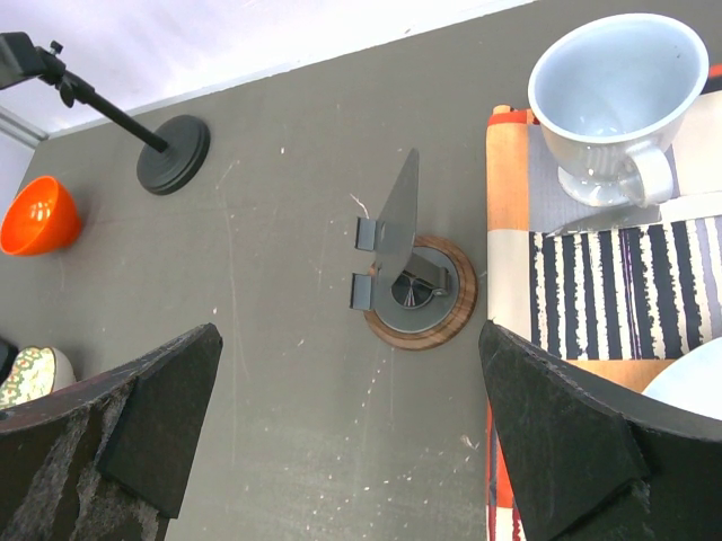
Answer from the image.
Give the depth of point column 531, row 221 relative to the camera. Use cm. 32.2 cm.
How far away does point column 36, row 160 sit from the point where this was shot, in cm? 75.0 cm.
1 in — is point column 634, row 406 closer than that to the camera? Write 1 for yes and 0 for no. 0
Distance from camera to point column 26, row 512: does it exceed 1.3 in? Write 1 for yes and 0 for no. 1
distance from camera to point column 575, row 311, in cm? 29.2 cm.
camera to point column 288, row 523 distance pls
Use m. 0.332 m.
